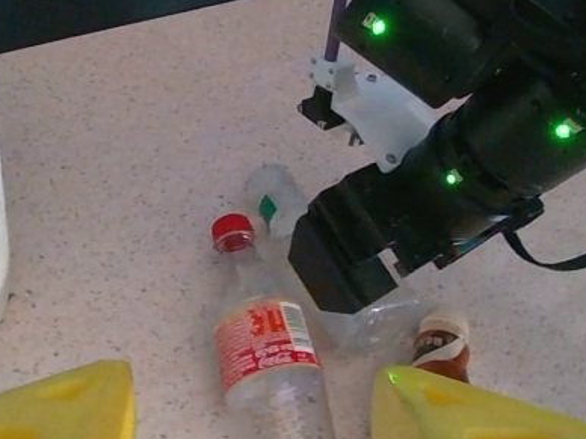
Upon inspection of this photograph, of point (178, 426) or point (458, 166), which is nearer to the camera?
point (458, 166)

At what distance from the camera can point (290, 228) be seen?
45.4 cm

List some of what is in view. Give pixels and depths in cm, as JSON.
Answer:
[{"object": "red-capped bottle", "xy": [266, 347], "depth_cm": 35.1}]

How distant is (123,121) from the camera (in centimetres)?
52.3

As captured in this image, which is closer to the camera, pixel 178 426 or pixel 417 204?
pixel 417 204

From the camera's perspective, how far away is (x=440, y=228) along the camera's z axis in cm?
29.7

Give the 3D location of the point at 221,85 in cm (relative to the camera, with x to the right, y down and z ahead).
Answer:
(-7.3, -13.6, 58.4)

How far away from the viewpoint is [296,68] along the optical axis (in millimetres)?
626

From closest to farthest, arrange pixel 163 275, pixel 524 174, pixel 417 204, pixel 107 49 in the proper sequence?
pixel 524 174 < pixel 417 204 < pixel 163 275 < pixel 107 49

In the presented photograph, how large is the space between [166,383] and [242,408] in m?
0.067

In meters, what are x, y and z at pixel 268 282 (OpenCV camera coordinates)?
(-0.017, 0.041, 0.389)

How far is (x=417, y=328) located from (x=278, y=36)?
0.371 m

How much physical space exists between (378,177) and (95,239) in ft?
0.779

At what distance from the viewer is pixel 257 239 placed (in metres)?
0.475

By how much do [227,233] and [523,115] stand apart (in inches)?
9.17

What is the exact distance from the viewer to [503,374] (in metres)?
0.448

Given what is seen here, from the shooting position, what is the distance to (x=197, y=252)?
454 millimetres

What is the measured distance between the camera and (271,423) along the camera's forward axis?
0.339 m
